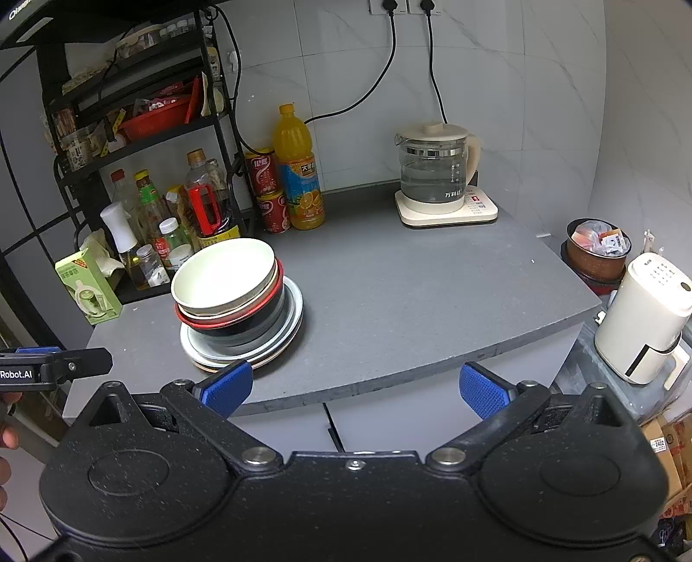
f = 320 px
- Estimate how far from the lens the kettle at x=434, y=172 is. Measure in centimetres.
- 61.0 cm
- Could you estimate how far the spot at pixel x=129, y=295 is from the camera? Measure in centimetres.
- 58.7 cm
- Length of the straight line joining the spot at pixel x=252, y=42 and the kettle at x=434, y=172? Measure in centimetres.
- 48.7 cm
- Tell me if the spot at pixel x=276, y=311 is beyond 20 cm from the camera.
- Yes
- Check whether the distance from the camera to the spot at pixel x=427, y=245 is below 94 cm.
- Yes
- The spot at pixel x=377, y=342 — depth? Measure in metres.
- 0.454 m
